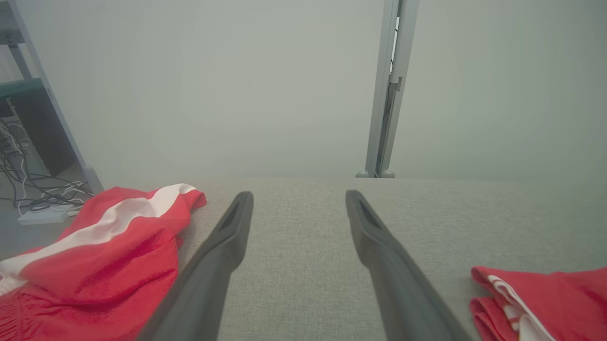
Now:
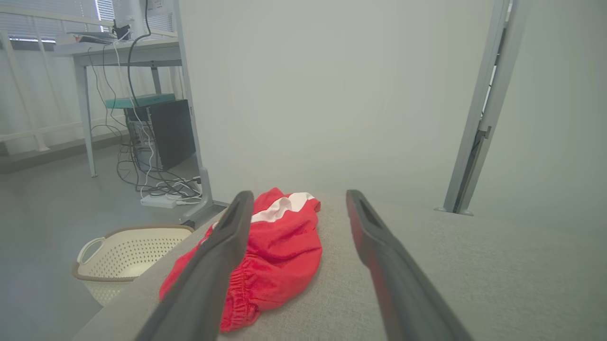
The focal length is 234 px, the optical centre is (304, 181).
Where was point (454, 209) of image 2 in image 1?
[376, 169]
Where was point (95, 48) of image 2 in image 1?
out of view
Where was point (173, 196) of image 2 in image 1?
[61, 207]
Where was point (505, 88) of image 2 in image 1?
[411, 32]
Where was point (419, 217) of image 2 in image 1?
[329, 190]
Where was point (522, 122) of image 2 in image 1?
[431, 70]
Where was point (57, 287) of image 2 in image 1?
out of view
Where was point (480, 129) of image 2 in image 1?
[391, 81]
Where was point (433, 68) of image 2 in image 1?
[334, 12]
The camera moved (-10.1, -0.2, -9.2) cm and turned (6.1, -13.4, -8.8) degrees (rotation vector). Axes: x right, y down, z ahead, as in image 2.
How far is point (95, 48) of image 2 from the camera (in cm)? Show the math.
Match in image 1: out of view, so can't triangulate
Depth by eye ≈ 104.8 cm
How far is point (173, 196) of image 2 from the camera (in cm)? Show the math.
Match in image 1: (61, 207)
Lens distortion: too large to triangulate
Depth by eye ≈ 128.7 cm
